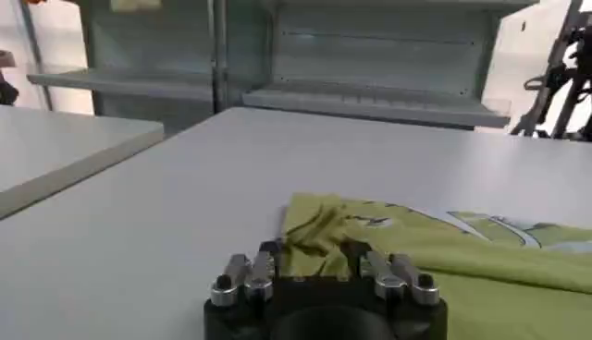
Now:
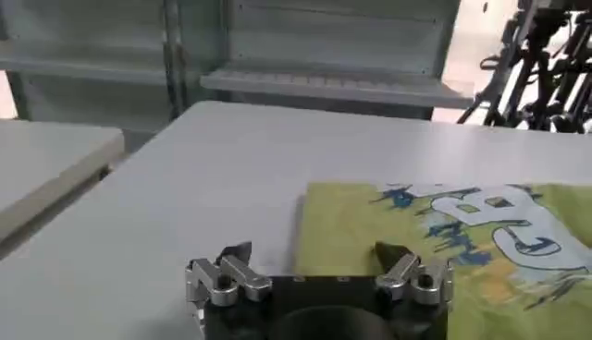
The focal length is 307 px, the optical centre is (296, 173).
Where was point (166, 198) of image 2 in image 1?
[184, 168]
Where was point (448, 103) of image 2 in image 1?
[482, 121]
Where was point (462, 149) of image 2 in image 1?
[466, 150]
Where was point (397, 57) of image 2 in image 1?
[434, 78]
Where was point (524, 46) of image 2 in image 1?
[572, 65]
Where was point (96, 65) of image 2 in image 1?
[158, 84]
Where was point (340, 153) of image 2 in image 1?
[342, 148]
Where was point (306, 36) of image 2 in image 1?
[344, 59]
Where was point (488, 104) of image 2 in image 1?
[533, 124]
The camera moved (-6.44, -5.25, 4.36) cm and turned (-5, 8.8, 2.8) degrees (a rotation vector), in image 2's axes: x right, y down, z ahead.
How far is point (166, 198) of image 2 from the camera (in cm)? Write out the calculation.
In image 1: (184, 168)
Lens distortion: small
Without the rotation = (184, 168) rotated by (5, -8.8, -2.8) degrees = (125, 147)
Disparity in y = 147 - 198 = -51 px
Pixels from centre = 147 - 173 = -26 px
Depth = (focal length · move down - pixels from centre · move ahead) / disparity = (307 · (-5.25) - (-26) · 4.36) / (-51) = (-1611.75 - (-113.36)) / (-51) = -1498.39 / (-51) = 29.4 cm
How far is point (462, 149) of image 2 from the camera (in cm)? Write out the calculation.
In image 1: (466, 150)
Lens distortion: small
Without the rotation = (466, 150) rotated by (5, -8.8, -2.8) degrees = (408, 119)
Disparity in x = 408 - 462 = -54 px
Pixels from centre = 408 - 296 = 112 px
Depth = (focal length · move right - pixels from centre · move ahead) / disparity = (307 · (-6.44) - 112 · 4.36) / (-54) = (-1977.08 - 488.32) / (-54) = -2465.4 / (-54) = 45.7 cm
